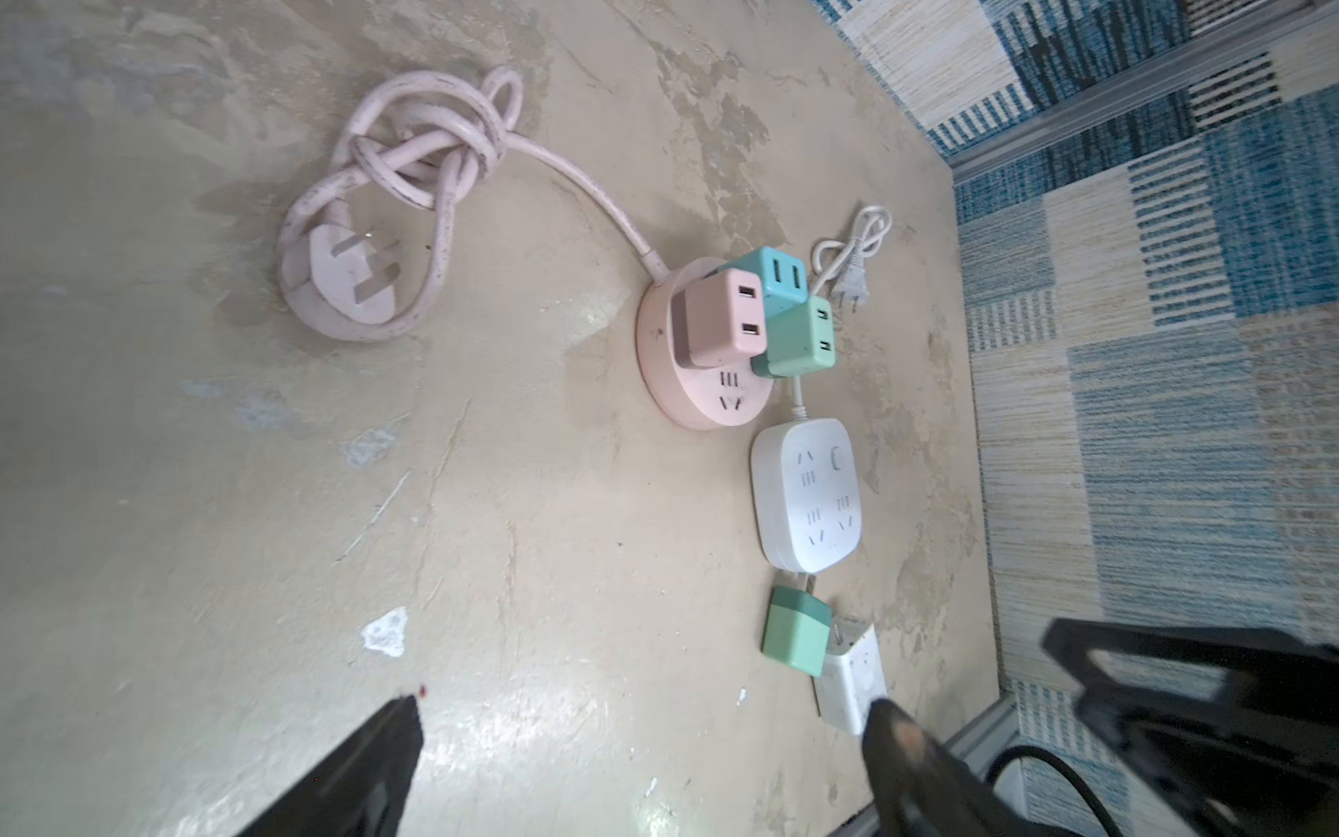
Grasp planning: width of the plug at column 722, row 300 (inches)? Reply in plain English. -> The plug at column 722, row 300 is approximately 1.6 inches in width.
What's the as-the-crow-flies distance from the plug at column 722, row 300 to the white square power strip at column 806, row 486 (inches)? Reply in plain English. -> Going straight from the plug at column 722, row 300 to the white square power strip at column 806, row 486 covers 6.3 inches.
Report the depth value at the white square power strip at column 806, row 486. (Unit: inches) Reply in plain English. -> The white square power strip at column 806, row 486 has a depth from the camera of 13.0 inches.
